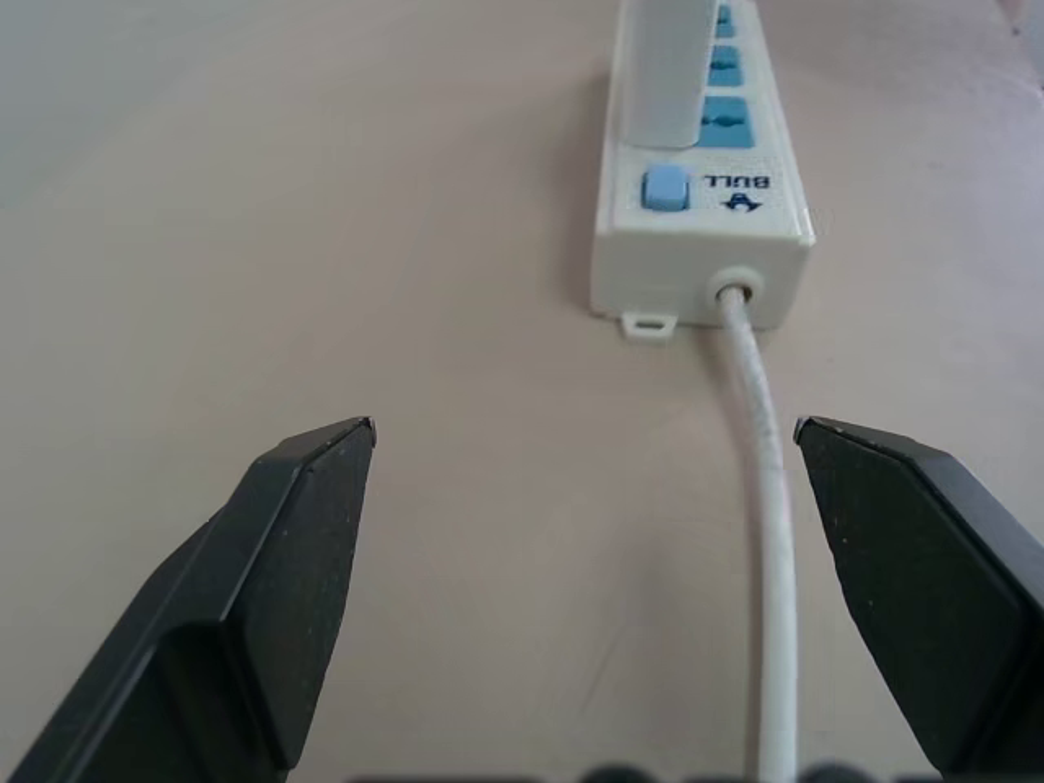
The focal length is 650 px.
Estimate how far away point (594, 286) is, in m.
0.187
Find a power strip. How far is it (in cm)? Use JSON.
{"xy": [702, 219], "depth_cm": 17.2}
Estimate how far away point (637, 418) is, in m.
0.174
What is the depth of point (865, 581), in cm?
8.4
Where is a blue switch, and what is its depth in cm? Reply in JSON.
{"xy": [664, 183], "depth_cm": 17.7}
